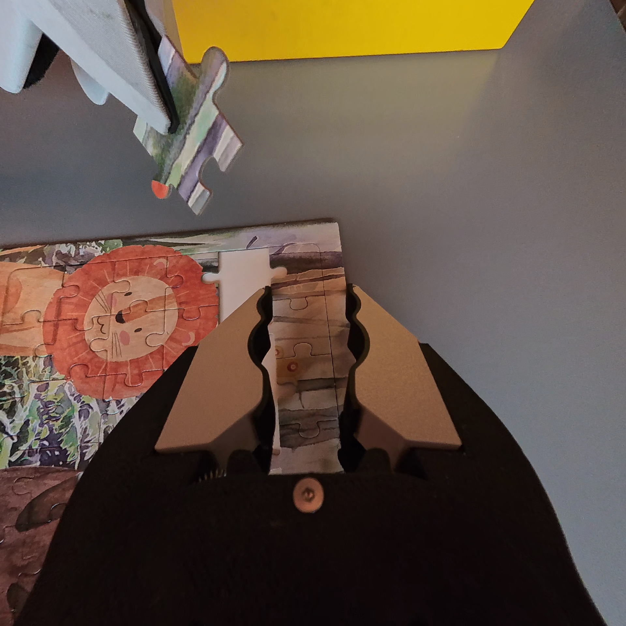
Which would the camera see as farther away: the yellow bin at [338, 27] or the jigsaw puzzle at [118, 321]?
yellow bin
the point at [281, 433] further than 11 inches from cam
no
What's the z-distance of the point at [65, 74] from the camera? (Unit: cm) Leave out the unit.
19.9
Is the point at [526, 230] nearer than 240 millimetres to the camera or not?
yes
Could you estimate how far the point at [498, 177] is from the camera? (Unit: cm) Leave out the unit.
17.2
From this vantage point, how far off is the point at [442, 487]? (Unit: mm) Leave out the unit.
55
